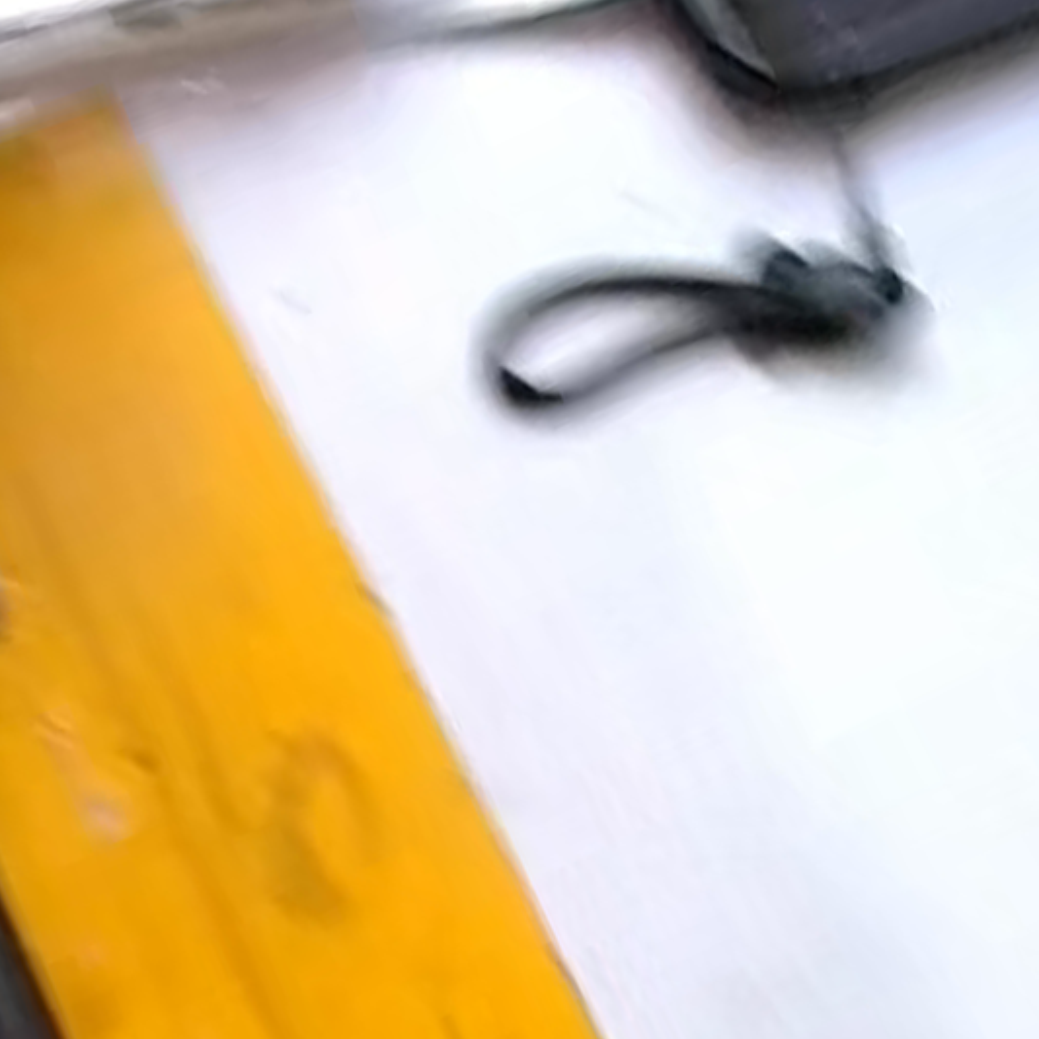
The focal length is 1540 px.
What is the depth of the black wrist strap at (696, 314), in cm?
30.5
